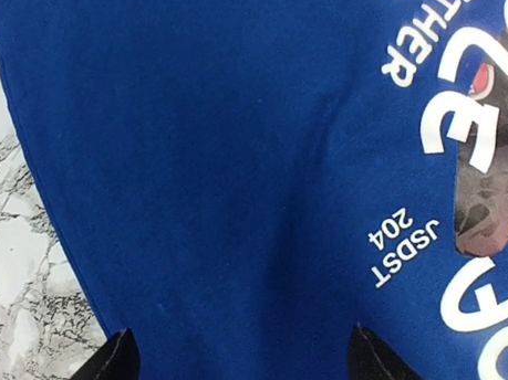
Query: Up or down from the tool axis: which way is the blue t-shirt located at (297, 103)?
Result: up
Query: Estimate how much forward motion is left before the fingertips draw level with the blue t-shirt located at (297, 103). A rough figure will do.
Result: 7 centimetres
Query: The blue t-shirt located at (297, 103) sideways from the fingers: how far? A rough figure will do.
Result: right: 2 centimetres
